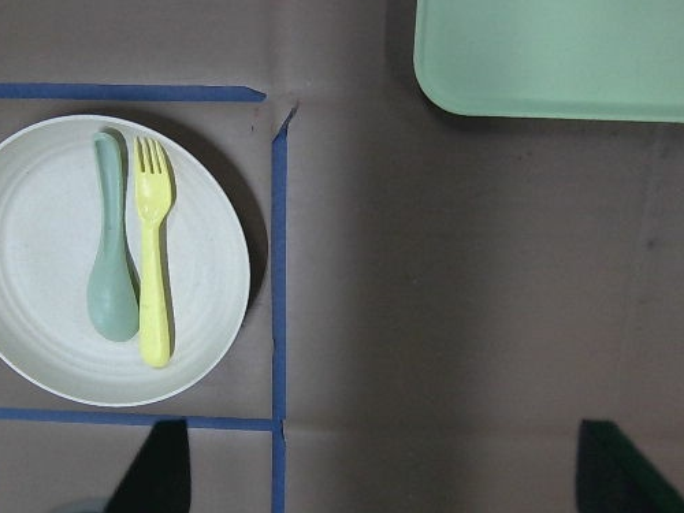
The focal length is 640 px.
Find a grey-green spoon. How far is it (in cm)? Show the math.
Location: (114, 312)
Edges: (94, 140), (116, 339)
Size in pixels = √((116 − 94)² + (339 − 140)²) = 200 px
Real size ≈ 14.4 cm
Distance from the camera = focal length × real size / size in pixels = 640 × 14.4 / 200 = 46.1 cm
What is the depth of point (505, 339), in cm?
45.1
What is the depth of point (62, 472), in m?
0.506
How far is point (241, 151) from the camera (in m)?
0.426
